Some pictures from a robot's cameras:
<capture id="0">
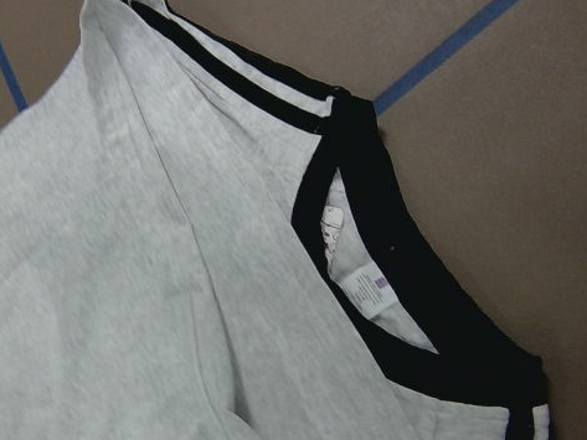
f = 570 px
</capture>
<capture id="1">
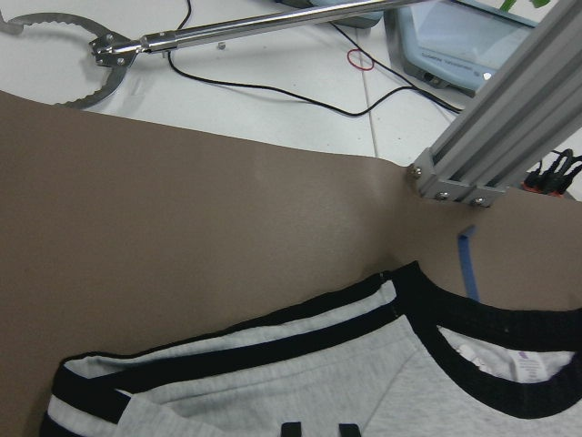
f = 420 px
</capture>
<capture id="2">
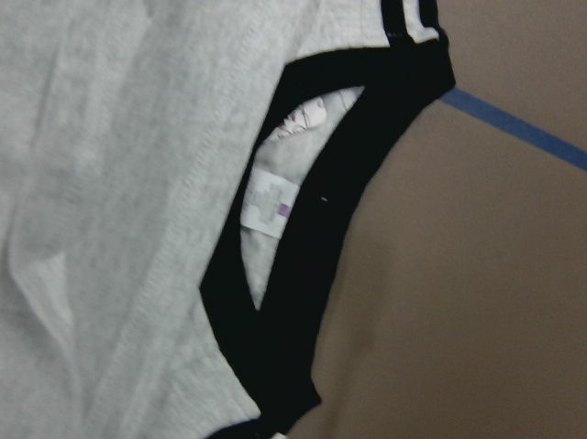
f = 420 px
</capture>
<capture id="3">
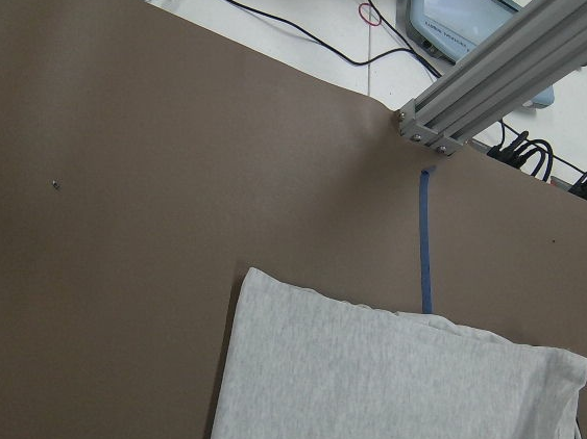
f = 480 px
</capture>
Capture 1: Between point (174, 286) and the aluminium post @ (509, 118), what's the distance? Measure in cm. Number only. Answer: 23
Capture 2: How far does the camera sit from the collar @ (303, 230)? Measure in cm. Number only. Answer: 19
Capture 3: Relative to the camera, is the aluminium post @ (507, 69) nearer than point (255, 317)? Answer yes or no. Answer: no
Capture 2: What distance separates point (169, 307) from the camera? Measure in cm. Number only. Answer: 18
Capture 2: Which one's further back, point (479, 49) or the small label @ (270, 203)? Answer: point (479, 49)
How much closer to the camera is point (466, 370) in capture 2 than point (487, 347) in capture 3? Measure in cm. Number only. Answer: 22
